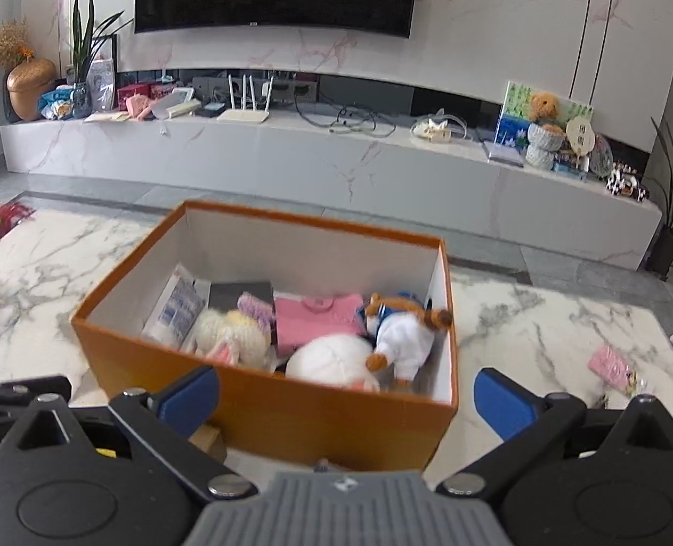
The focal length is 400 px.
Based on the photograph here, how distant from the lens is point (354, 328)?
41.3cm

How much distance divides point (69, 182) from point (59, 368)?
5.842 feet

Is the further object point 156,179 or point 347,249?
point 156,179

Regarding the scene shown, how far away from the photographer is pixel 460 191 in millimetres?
1414

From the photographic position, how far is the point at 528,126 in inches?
55.32

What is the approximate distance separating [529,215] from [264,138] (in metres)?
1.057

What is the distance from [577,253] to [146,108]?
76.40 inches

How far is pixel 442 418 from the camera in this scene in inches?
9.58

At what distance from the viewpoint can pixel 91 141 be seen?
5.173ft

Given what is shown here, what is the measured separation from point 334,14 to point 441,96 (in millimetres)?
553

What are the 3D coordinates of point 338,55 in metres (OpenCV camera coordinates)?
(0.001, -0.877, 1.439)

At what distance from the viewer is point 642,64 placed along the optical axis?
1125 mm

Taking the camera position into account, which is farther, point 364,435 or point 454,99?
point 454,99

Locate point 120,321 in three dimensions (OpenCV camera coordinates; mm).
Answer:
(-201, 45, 331)

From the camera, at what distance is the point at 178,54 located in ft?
5.012

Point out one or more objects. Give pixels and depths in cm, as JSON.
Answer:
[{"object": "white ball", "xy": [331, 364], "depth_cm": 31.7}, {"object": "pink wallet", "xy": [318, 316], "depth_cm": 43.0}, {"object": "orange box", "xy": [323, 414], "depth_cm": 25.7}, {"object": "pink packet", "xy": [611, 364], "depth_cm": 41.9}]

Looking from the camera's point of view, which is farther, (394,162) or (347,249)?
(394,162)

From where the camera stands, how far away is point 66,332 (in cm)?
39.5
